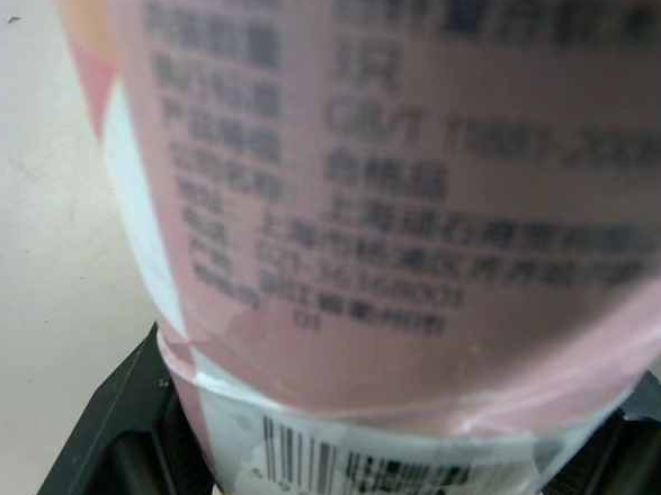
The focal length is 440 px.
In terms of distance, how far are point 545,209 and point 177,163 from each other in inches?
1.43

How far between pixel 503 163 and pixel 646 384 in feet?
0.158

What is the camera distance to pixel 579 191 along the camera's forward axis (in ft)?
0.129

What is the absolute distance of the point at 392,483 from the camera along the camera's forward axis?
54 millimetres

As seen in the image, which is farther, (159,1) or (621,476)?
(621,476)

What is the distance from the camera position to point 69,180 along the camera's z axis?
11.4 centimetres

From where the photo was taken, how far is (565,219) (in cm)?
4.0

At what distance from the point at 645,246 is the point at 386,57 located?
0.032 m

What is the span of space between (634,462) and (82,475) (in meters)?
0.073

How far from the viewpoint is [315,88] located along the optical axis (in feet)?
0.124

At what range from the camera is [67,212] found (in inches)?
4.42

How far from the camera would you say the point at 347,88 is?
37mm

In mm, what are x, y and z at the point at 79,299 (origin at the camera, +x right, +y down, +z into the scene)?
(-61, 13, 107)

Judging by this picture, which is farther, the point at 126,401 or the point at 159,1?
the point at 126,401

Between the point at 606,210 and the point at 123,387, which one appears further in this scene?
the point at 123,387

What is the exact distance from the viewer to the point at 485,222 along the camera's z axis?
0.040 meters

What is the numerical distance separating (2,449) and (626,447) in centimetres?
12.2

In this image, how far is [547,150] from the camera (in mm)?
38

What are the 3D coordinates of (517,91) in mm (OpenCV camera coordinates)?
(16, -13, 36)

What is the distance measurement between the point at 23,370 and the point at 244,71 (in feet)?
0.330

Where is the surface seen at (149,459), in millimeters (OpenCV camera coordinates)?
(-25, 29, 60)
